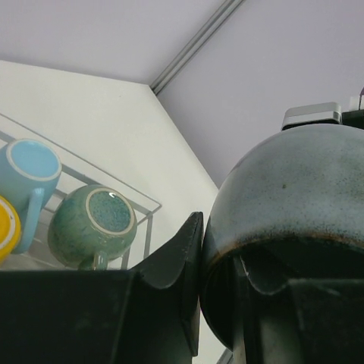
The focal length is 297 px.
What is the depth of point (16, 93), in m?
0.545
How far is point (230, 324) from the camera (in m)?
0.111
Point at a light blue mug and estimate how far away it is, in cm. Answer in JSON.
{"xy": [18, 176], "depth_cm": 30.2}
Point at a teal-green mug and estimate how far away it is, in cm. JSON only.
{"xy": [91, 224], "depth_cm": 35.5}
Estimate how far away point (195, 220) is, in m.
0.132
